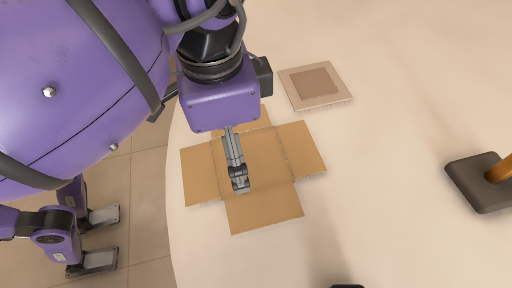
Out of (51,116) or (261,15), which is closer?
(51,116)

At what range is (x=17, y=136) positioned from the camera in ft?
0.390

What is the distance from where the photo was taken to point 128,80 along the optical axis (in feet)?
0.475

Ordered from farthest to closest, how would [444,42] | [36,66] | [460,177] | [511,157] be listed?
[444,42], [460,177], [511,157], [36,66]

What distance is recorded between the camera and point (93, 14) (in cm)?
12.5

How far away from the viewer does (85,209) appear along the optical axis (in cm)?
110.2

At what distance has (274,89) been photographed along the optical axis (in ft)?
1.918

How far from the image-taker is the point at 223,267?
38.4cm

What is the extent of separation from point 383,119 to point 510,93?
281mm

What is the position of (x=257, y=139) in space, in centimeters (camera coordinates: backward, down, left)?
(-50.6, -0.9, -0.3)

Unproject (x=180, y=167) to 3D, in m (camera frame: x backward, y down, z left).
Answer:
(-0.483, 0.043, 0.138)

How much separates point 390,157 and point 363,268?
20.3cm

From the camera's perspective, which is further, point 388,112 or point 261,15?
point 261,15

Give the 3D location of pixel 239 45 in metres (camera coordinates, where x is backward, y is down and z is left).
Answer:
(-0.246, -0.092, 0.015)

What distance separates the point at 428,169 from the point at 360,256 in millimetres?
203

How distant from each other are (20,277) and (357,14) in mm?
1648

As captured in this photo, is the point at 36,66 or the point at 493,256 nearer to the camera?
the point at 36,66

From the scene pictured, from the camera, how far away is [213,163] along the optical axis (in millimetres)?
478

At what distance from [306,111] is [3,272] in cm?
148.6

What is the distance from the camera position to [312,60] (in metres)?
0.634

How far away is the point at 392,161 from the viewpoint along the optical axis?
0.469 m

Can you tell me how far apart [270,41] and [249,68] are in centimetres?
46.2

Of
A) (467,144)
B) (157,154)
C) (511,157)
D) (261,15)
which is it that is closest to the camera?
(511,157)
